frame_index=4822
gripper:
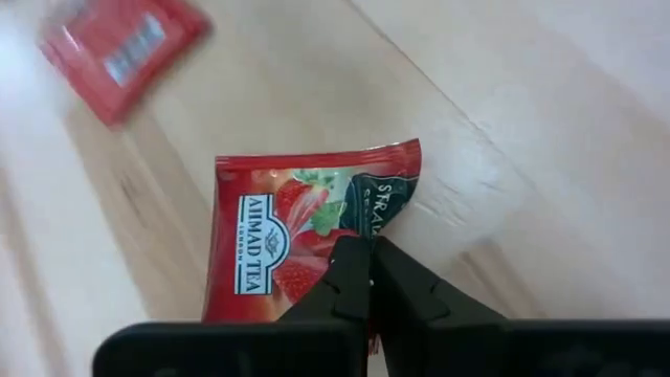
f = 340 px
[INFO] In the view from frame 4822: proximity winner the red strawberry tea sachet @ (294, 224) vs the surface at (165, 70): The red strawberry tea sachet @ (294, 224)
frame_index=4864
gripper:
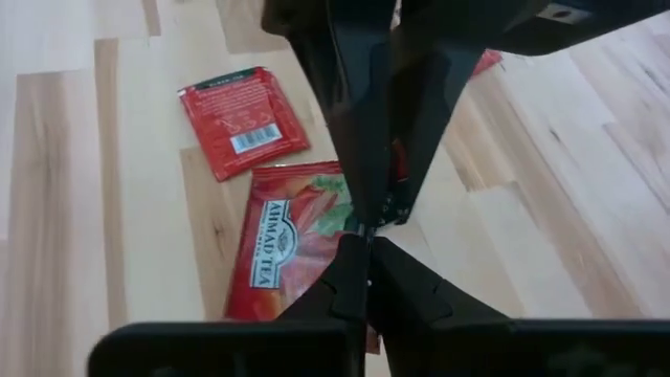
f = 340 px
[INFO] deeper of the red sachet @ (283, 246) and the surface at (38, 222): The surface at (38, 222)
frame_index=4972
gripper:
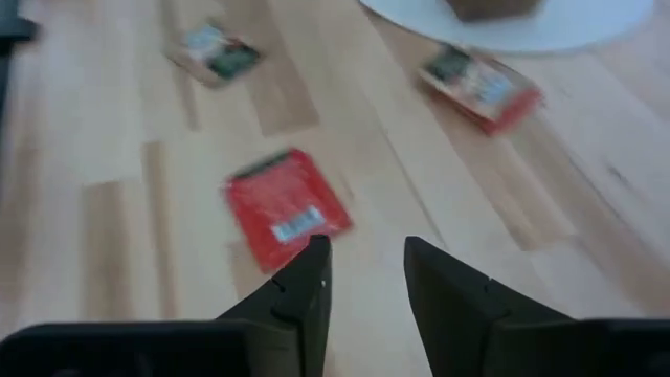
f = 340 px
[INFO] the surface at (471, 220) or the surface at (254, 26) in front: The surface at (471, 220)
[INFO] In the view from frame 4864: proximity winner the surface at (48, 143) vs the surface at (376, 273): The surface at (376, 273)
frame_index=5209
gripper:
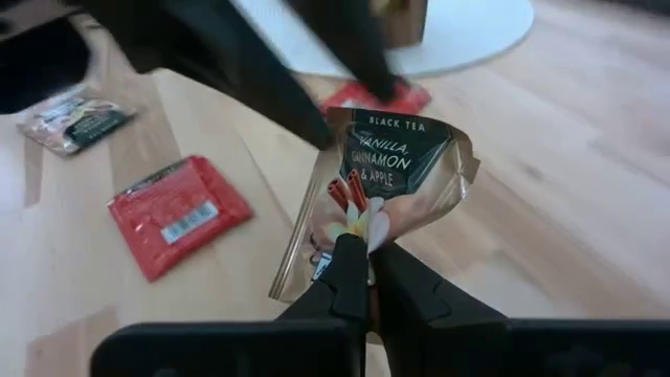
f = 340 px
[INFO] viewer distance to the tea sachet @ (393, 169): 10.0 cm
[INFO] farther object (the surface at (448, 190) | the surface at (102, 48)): The surface at (102, 48)
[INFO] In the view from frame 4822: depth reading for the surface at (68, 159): 14.7 cm
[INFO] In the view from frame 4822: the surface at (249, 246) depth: 11.1 cm
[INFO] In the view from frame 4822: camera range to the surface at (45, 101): 15.9 cm
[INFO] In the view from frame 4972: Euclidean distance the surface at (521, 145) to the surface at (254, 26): 26.1 cm
